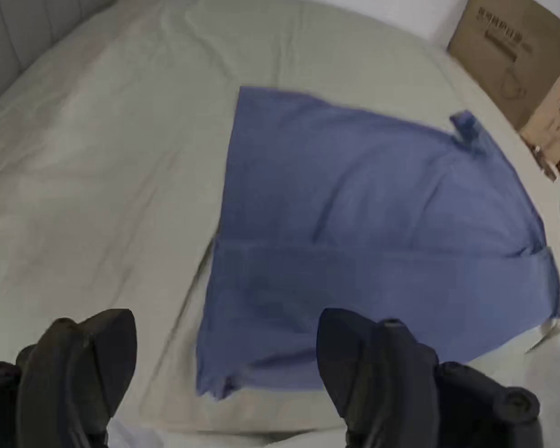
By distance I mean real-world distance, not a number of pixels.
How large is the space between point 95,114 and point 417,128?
0.508 m

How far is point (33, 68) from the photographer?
29.1 cm

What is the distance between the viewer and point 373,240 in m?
0.266

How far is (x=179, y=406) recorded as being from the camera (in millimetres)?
153

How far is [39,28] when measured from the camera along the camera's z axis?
0.275 metres

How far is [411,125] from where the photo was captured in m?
0.392

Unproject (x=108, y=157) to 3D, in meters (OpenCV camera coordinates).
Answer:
(-0.188, -0.073, 0.234)

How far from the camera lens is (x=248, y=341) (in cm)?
18.9

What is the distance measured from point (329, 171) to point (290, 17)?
0.567 m

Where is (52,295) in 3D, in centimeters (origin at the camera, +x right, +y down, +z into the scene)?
(-19.2, 6.9, 15.7)

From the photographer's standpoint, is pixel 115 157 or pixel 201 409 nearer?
pixel 201 409

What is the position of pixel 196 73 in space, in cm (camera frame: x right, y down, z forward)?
(-12.1, -23.5, 33.8)

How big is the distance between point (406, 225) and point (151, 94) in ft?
1.224

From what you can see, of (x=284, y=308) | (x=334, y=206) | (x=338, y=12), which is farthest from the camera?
(x=338, y=12)

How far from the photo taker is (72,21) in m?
0.379

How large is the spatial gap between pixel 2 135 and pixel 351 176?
504 millimetres

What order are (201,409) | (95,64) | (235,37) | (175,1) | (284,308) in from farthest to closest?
(175,1), (235,37), (95,64), (284,308), (201,409)

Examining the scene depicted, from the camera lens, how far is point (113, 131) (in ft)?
0.829

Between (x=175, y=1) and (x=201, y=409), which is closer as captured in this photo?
(x=201, y=409)

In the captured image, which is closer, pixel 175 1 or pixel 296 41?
pixel 296 41

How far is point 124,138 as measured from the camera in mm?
251

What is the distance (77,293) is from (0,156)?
25.8cm

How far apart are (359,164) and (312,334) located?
0.207 m
